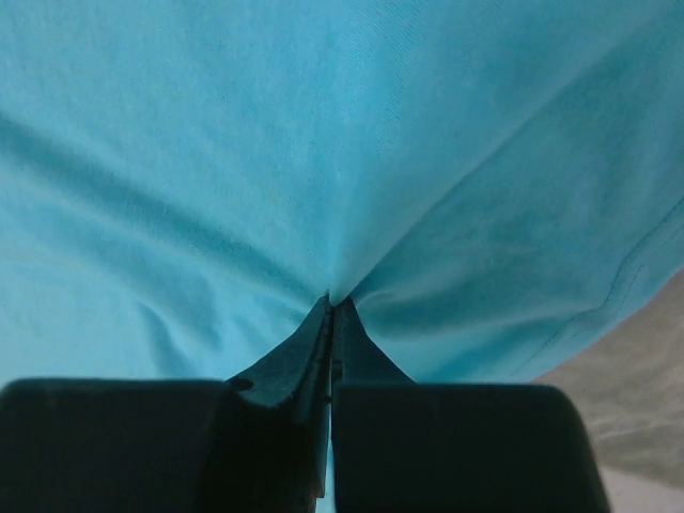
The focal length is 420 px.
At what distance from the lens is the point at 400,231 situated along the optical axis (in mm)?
130

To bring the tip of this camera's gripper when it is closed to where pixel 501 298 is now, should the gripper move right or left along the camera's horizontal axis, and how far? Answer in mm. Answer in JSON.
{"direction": "right", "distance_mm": 57}

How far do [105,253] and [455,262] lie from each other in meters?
0.12

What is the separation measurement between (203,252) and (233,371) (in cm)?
6.7

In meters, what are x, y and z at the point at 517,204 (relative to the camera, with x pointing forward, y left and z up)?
(0.123, -0.049, 0.015)

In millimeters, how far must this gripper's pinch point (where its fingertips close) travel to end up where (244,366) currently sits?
61

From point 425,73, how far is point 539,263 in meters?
0.07

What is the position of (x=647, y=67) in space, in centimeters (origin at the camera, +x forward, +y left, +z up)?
(9.6, -6.9, 4.3)

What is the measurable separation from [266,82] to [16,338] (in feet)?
0.56

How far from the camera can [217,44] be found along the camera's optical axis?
10.4 cm

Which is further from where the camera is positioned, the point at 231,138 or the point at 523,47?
the point at 231,138

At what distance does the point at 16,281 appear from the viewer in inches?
6.47

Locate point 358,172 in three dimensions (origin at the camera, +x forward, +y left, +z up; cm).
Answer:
(11.9, -0.2, 2.3)

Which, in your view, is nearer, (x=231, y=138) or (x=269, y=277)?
(x=231, y=138)

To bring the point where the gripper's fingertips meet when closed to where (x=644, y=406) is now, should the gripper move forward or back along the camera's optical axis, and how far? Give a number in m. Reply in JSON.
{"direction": "forward", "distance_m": 0.041}

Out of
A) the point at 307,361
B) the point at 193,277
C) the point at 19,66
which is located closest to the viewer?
the point at 307,361

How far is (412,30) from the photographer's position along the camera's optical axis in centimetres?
9.4

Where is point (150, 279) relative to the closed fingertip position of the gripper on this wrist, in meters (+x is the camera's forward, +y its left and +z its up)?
(0.007, 0.069, 0.009)

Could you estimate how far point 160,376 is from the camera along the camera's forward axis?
0.643ft

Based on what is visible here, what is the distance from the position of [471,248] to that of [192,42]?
0.10 metres

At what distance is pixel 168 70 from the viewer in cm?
11.0

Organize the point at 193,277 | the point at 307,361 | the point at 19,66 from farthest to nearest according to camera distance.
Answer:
the point at 193,277
the point at 19,66
the point at 307,361

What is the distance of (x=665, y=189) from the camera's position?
0.12 metres

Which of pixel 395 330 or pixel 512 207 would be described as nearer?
pixel 512 207

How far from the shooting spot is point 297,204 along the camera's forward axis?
130 mm

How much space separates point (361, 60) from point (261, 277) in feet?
0.26

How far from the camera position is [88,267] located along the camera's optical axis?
15.5 cm
